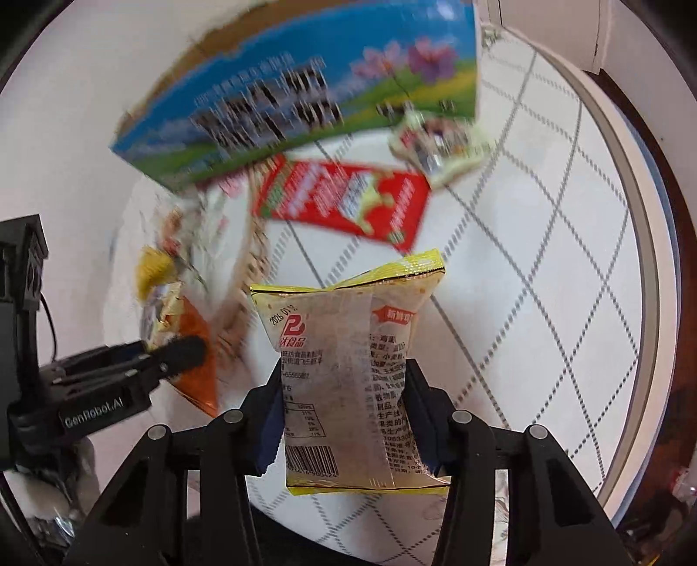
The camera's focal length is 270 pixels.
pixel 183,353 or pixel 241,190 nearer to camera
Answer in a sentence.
Between pixel 241,190 and pixel 183,353, the nearer to the camera turns out to be pixel 183,353.
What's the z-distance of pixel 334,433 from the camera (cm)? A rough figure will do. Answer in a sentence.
The camera is separated from pixel 334,433 by 10 centimetres.
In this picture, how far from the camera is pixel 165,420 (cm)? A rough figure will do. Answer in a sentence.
In camera coordinates, pixel 165,420 has a depth of 27 centimetres.
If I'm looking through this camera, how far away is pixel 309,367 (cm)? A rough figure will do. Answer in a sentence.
The distance from the camera to pixel 309,367 is 10 centimetres.
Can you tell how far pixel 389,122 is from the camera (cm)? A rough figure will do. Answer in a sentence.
Measured from the camera, pixel 389,122 is 17 centimetres away.
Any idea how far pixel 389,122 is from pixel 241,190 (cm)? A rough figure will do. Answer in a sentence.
The 3D distance between pixel 389,122 and pixel 241,190 comes to 14 centimetres.
